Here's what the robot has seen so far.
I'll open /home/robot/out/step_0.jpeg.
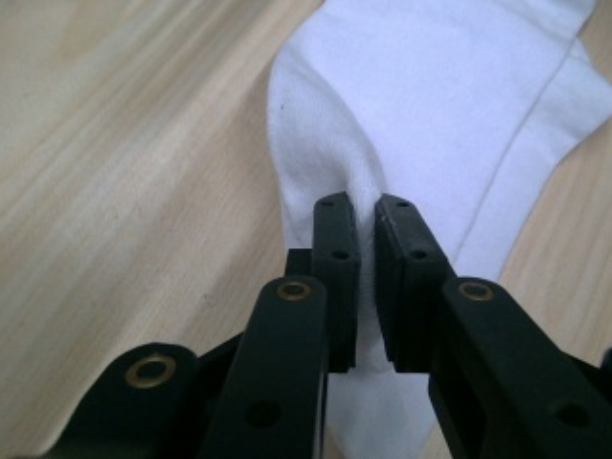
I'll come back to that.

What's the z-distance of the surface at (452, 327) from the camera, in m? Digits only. 0.065
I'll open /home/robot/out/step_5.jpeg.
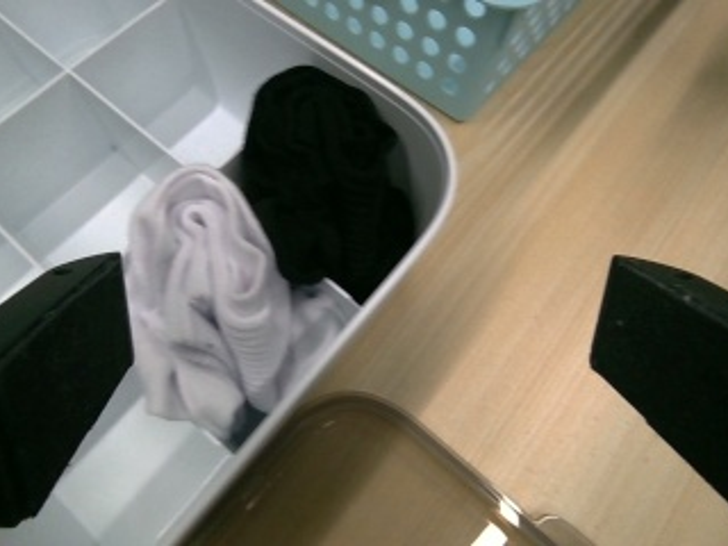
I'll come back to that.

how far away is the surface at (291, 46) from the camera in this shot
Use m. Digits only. 0.185
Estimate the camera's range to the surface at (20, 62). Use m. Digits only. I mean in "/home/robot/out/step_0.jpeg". 0.133
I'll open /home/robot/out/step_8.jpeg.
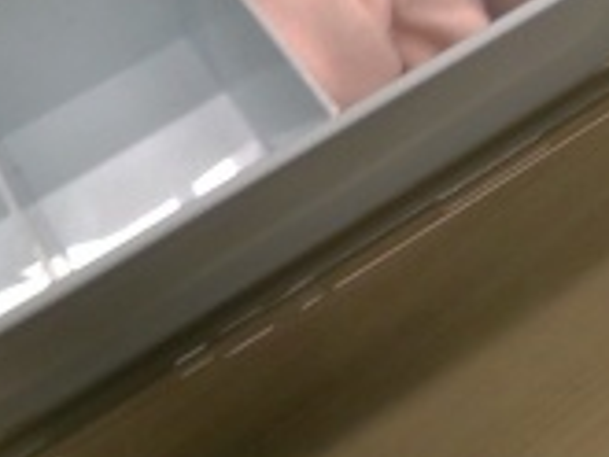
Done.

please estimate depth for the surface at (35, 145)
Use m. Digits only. 0.211
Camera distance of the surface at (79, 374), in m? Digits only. 0.170
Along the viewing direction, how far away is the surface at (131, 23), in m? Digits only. 0.204
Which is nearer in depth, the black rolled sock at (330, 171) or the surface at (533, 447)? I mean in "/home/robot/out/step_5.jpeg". black rolled sock at (330, 171)
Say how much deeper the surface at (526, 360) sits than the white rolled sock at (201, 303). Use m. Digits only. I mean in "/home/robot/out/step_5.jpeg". 0.072
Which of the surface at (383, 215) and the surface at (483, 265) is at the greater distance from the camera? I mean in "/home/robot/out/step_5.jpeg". surface at (483, 265)
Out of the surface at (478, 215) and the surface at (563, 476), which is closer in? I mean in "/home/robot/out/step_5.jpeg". surface at (563, 476)
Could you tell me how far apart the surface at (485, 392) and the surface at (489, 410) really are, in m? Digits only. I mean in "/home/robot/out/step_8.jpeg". 0.004
